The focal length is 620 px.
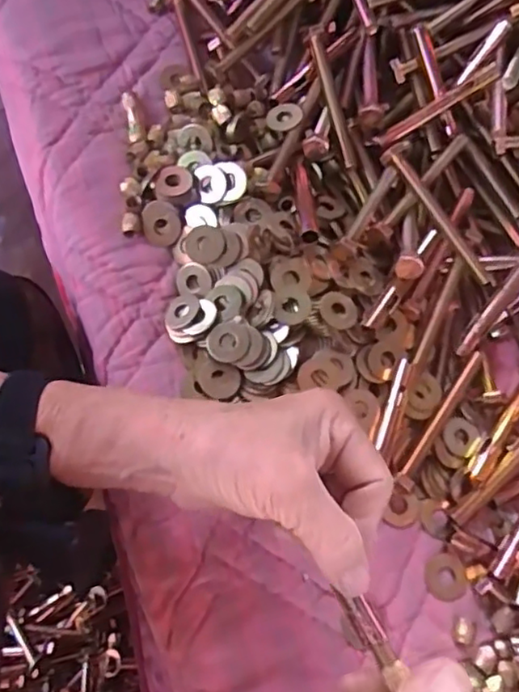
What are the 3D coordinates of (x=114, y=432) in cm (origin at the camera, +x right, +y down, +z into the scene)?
(-6.7, 3.9, 27.8)

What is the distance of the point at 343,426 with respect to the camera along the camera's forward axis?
0.286m

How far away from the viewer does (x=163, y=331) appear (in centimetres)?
38.1

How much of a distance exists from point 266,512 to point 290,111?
11.17 inches

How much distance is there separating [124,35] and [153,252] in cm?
17.5

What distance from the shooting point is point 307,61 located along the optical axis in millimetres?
444

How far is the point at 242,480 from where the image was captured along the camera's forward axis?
256mm

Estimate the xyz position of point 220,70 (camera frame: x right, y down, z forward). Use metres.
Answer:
(-0.029, -0.192, 0.434)

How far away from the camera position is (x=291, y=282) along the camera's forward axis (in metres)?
0.387

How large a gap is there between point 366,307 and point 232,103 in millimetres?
168

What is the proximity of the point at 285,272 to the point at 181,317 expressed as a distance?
70 millimetres

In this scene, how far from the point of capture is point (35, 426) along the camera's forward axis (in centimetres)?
28.3

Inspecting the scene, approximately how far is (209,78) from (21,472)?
29.9cm

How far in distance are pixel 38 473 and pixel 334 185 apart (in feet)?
0.910

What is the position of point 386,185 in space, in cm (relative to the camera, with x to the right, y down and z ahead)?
(8.0, -10.4, 41.4)

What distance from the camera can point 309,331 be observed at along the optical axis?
1.267ft

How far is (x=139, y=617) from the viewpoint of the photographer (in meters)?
0.418

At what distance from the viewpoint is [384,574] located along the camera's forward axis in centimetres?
36.4
